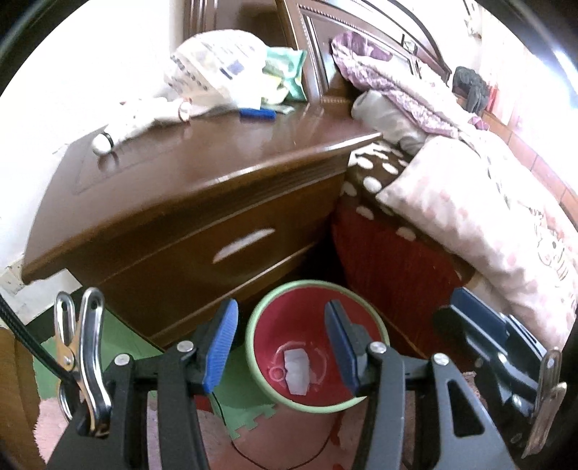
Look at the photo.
lens-to-spot at column 224, row 202 distance (meters) ... 0.21
depth of the spot at column 157, row 277 (meters) ... 0.21
farther one between the spot at column 108, row 201 and the spot at column 254, row 103 ... spot at column 254, row 103
the spot at column 263, row 153 distance from lens (meters) ... 0.18
the spot at column 265, row 264 camera range (meters) ... 0.36
the spot at column 124, row 165 camera depth (meters) ... 0.17
